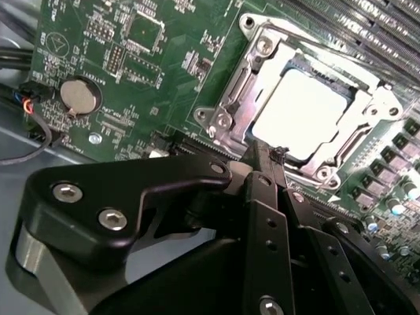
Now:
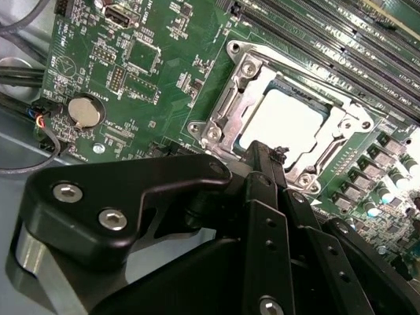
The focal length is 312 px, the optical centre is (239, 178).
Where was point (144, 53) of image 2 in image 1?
[145, 29]
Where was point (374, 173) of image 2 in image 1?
[401, 166]
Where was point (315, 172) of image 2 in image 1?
[335, 164]
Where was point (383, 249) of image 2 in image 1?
[406, 250]
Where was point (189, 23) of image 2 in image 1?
out of view
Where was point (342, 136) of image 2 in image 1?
[367, 124]
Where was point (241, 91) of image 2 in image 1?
[255, 72]
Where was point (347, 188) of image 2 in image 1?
[369, 182]
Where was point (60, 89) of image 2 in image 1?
[52, 71]
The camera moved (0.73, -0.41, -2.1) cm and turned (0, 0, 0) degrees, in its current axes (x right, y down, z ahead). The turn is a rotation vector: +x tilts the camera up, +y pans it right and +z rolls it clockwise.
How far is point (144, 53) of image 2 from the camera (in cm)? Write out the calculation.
Match in image 1: (145, 29)
Lens distortion: small
Without the rotation = (145, 29) rotated by (0, 0, 0) degrees = (145, 29)
Disparity in y = 29 - 53 = -24 px
Pixels from centre = 29 - 178 = -149 px
Depth = (focal length × move down - pixels from centre × move ahead) / disparity = (312 × (-0.41) - (-149) × (-2.1)) / (-24) = (-127.92 - 312.9) / (-24) = -440.82 / (-24) = 18.4 cm
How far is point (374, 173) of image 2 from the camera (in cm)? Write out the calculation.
Match in image 1: (401, 166)
Lens distortion: small
Without the rotation = (401, 166) rotated by (0, 0, 0) degrees = (401, 166)
Disparity in x = 401 - 374 = 27 px
Pixels from centre = 401 - 239 = 162 px
Depth = (focal length × move right - pixels from centre × move ahead) / disparity = (312 × 0.73 - 162 × (-2.1)) / 27 = (227.76 - (-340.2)) / 27 = 567.96 / 27 = 21.0 cm
